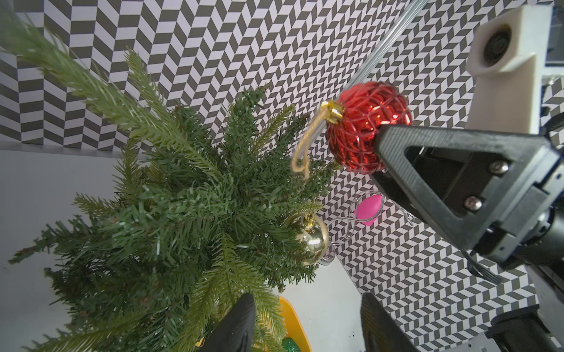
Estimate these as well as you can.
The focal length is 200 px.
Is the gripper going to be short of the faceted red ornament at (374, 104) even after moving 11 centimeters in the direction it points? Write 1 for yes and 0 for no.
0
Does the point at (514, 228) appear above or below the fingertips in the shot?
above
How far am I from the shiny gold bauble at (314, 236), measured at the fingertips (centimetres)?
11.6
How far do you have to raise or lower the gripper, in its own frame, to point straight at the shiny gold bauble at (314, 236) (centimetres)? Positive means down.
5.3
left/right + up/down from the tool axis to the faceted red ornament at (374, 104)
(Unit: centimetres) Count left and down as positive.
-4.8, -7.5
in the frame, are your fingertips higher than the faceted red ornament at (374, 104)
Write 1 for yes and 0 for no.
0
